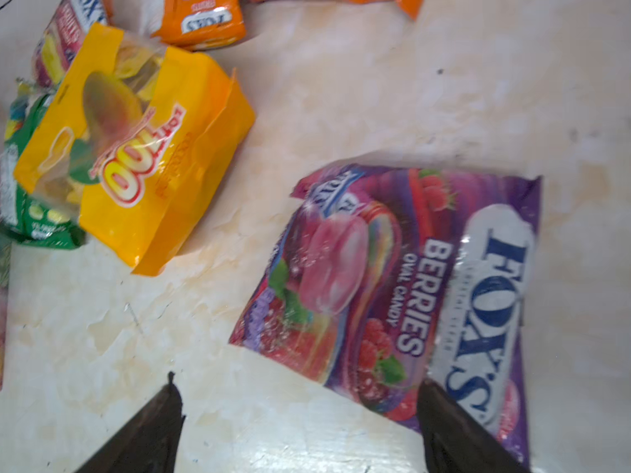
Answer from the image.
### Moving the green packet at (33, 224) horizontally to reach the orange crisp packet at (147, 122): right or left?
right

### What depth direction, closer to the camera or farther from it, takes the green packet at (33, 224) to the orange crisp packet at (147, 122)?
closer

